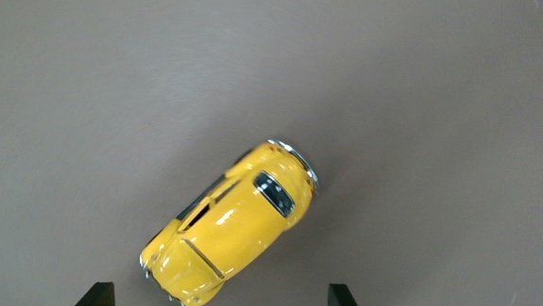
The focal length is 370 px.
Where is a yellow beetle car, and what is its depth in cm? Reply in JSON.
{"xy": [262, 197], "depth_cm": 18.5}
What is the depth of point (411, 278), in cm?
22.3
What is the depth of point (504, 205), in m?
0.219
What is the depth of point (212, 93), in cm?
20.9
